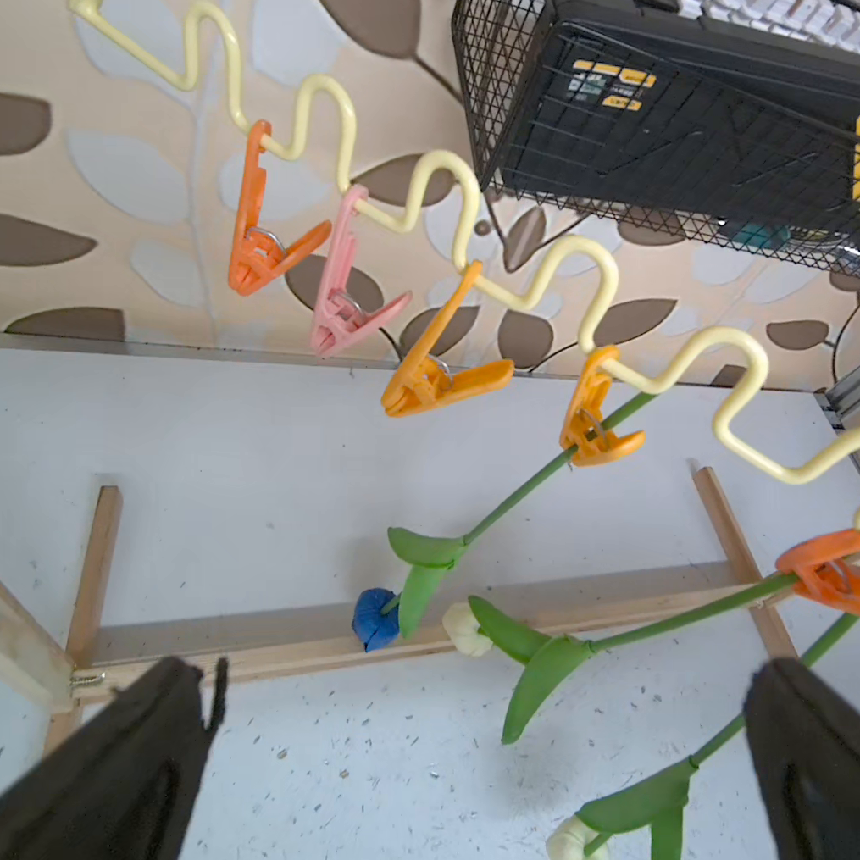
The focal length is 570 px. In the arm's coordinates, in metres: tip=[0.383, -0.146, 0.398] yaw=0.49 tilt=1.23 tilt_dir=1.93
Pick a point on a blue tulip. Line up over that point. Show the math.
Blue tulip: pixel (374, 618)
Spot straight below the gripper: (287, 856)
Error right in the image ≈ 0.027 m
Error up in the image ≈ 0.117 m
Image right, in the arm's axes = (cos(yaw), sin(yaw)) = (cos(0.49), sin(0.49)) = (0.882, 0.471)
Image up, in the arm's axes = (-sin(yaw), cos(yaw)) = (-0.471, 0.882)
Move = error right * image right + error up * image up = 0.027 * (0.882, 0.471) + 0.117 * (-0.471, 0.882) = (-0.031, 0.116) m
New position = tip + move = (0.383, -0.146) + (-0.031, 0.116) = (0.352, -0.030) m
Distance to move = sqrt((-0.031)^2 + 0.116^2) = 0.120 m
Lined up already (within 0.02 m)? 0.120 >= 0.02, so no
